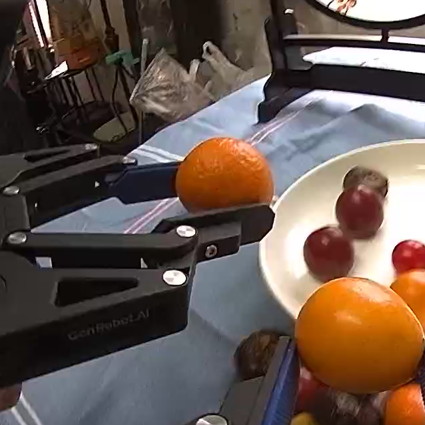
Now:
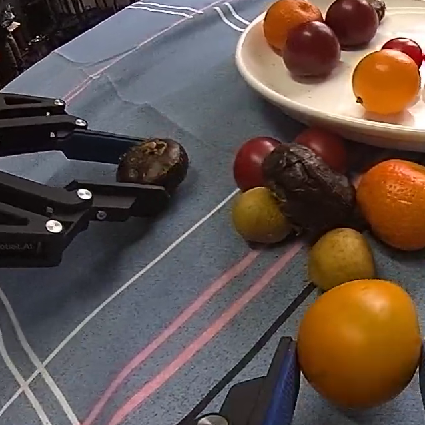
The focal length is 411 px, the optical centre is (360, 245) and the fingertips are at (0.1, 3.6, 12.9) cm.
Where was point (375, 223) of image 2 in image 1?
out of view
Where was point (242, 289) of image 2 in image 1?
out of view
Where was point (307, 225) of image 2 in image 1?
out of view
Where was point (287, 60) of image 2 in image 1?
[308, 264]
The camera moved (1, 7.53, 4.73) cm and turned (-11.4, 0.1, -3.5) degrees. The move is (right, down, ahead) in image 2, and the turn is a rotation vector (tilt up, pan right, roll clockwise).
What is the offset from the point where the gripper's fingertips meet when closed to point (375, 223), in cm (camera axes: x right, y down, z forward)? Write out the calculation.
Match in image 1: out of view, so can't triangulate
Depth ~ 16.8 cm
Right of the camera = (x - centre x) * depth / focal length = (375 - 360) * 16.8 / 411 = 0.6 cm
Down from the camera = (y - centre y) * depth / focal length = (223 - 245) * 16.8 / 411 = -0.9 cm
Offset = (right, down, depth) - fingertips = (0.6, -0.9, 16.8) - (0.1, 3.6, 12.9) = (0.5, -4.5, 3.9) cm
Between the fingers? no
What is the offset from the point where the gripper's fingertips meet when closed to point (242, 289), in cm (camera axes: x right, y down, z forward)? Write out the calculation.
Match in image 1: out of view, so can't triangulate
Depth ~ 17.3 cm
Right of the camera = (x - centre x) * depth / focal length = (242 - 360) * 17.3 / 411 = -5.0 cm
Down from the camera = (y - centre y) * depth / focal length = (289 - 245) * 17.3 / 411 = 1.9 cm
Offset = (right, down, depth) - fingertips = (-5.0, 1.9, 17.3) - (0.1, 3.6, 12.9) = (-5.1, -1.7, 4.4) cm
Between the fingers? no
